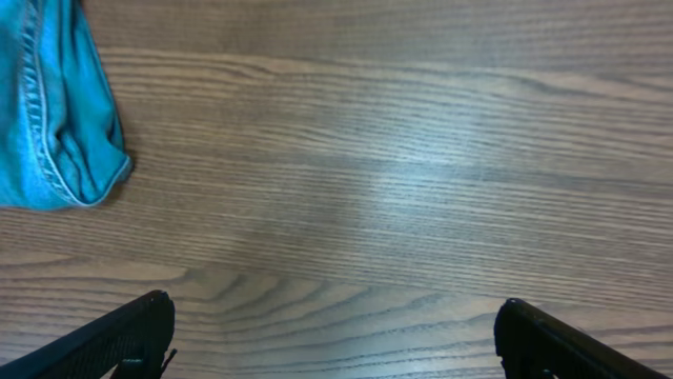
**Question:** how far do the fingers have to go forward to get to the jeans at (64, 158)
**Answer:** 13.6 centimeters

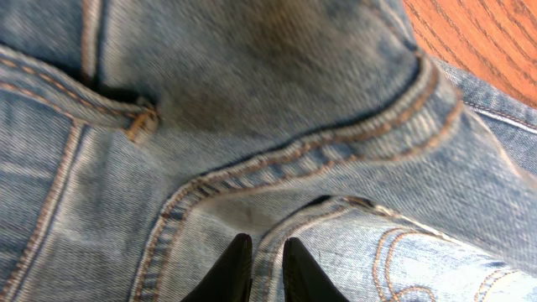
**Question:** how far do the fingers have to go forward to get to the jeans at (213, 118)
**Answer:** 4.4 centimeters

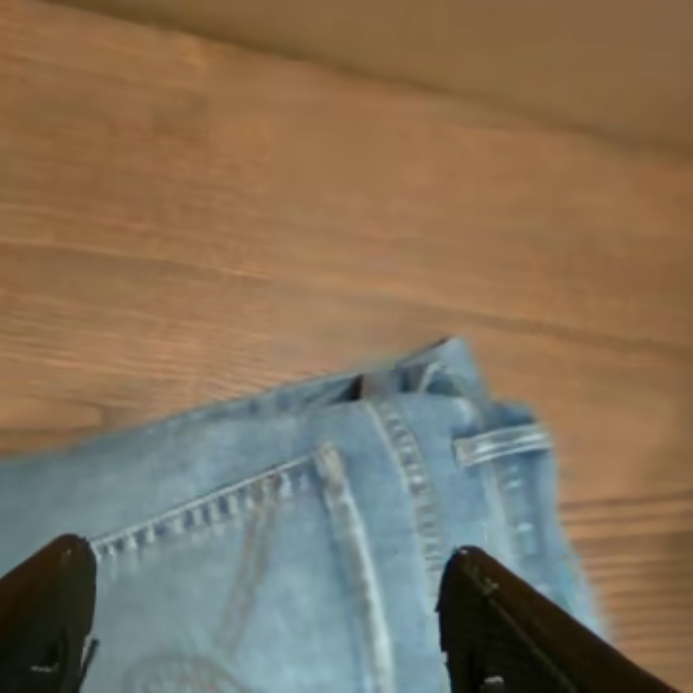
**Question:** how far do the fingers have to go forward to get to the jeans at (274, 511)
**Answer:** 13.4 centimeters

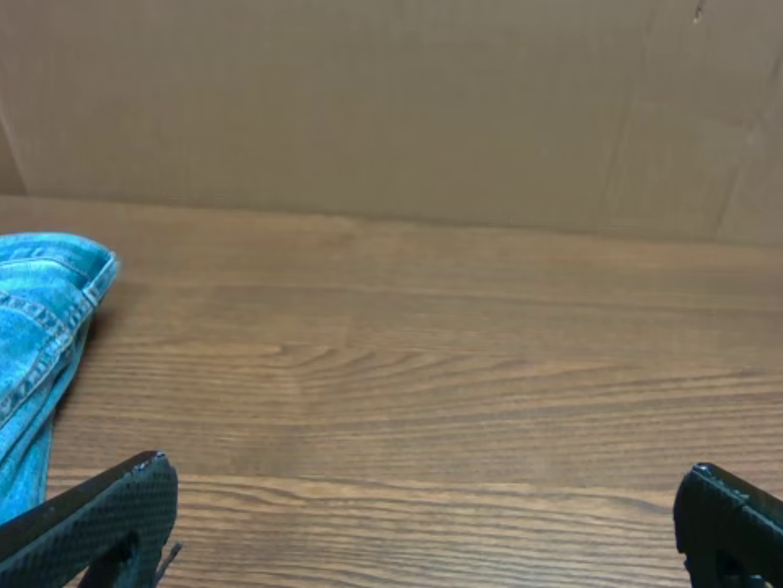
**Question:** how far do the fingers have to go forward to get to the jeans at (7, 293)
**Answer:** 20.7 centimeters

